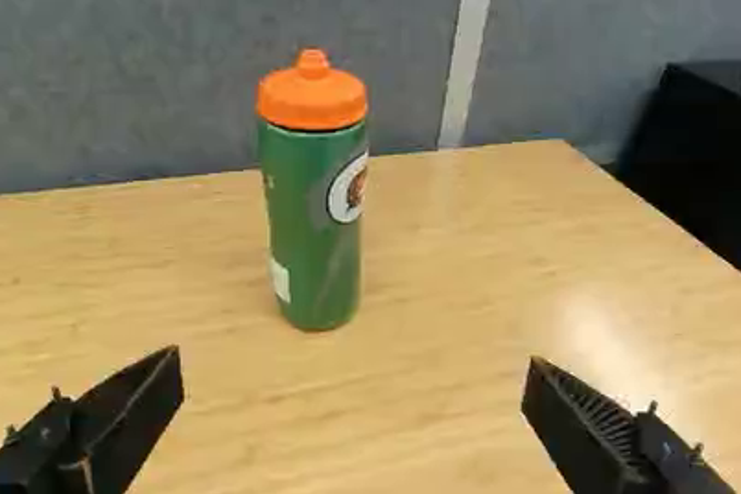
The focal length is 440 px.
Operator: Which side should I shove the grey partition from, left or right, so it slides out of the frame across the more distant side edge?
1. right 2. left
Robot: 2
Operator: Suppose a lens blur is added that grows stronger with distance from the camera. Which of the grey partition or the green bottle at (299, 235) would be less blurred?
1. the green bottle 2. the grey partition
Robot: 1
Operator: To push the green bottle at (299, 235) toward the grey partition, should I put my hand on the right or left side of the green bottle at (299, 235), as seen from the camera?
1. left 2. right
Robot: 2
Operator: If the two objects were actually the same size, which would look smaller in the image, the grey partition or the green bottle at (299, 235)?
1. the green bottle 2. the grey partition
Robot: 2
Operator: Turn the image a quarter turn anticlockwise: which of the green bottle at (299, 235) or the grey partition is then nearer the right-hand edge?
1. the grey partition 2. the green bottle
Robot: 2
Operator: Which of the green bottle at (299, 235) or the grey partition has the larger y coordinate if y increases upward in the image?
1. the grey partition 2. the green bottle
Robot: 1
